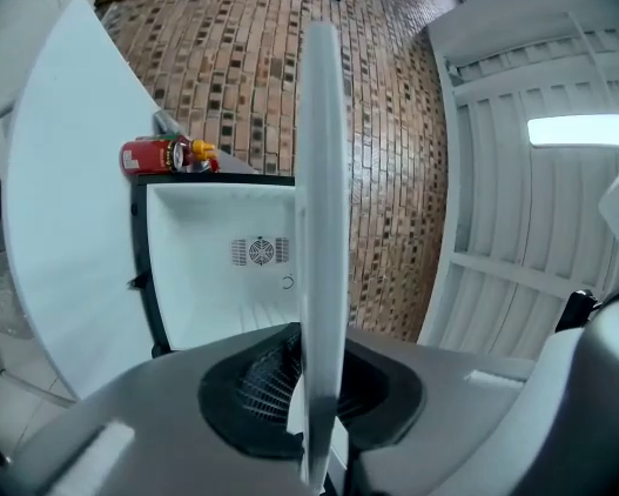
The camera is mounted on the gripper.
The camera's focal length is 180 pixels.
The surface at (156, 255) appears at a camera distance of 11.8 inches.
The z-distance from the camera to the surface at (227, 109) is 21.0 inches.
distance from the surface at (357, 187) to the surface at (448, 192) is roughly 36.6 inches
